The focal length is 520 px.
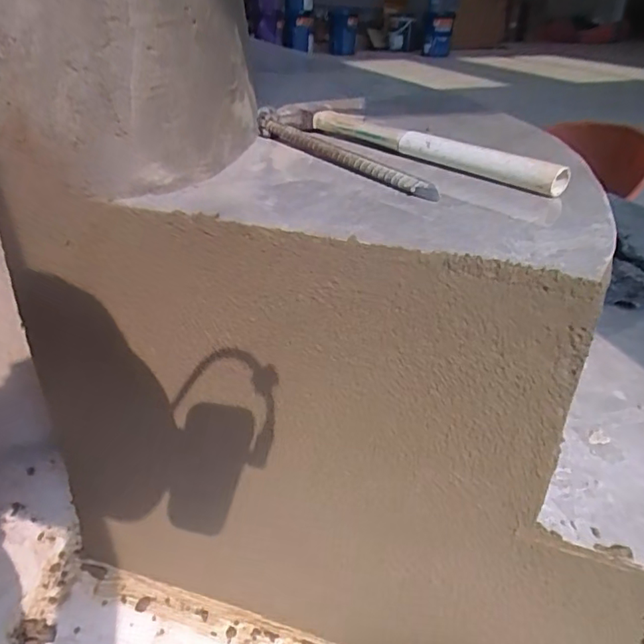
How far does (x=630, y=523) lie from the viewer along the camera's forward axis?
0.326m

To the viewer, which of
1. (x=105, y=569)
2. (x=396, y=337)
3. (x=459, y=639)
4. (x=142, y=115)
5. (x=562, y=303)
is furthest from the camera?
(x=105, y=569)

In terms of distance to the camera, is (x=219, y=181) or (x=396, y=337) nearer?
(x=396, y=337)

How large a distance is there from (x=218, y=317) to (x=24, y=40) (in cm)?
19.5

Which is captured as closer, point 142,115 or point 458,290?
point 458,290

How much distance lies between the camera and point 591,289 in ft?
0.770

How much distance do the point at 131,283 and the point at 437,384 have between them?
204 millimetres

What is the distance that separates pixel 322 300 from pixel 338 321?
0.016 m

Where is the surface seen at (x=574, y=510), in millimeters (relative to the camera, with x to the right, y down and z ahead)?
(162, 121, 332)

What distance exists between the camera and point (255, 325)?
0.319 metres

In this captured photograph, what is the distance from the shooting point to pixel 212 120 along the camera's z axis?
1.216 ft

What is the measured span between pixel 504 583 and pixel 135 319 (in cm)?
30.9

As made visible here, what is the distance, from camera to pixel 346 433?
334mm

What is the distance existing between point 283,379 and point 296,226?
101 mm

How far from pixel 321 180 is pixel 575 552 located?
29.3 centimetres

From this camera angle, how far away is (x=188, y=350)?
349mm

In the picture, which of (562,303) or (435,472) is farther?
(435,472)

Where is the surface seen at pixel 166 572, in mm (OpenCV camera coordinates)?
(-149, 242, 499)

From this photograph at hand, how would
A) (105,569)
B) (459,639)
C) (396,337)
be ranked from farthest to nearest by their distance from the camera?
(105,569) > (459,639) > (396,337)

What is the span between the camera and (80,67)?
303 millimetres

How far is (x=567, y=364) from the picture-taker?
25.6 centimetres

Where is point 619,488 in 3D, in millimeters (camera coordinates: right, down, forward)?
(200, 113, 349)

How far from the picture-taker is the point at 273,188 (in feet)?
1.148
